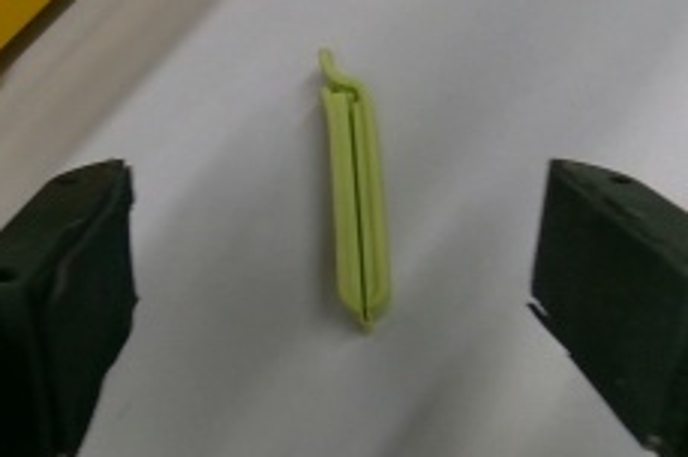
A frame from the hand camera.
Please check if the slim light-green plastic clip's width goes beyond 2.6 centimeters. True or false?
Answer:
False
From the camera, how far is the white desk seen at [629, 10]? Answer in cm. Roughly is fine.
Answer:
16
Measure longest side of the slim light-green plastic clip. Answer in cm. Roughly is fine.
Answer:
6
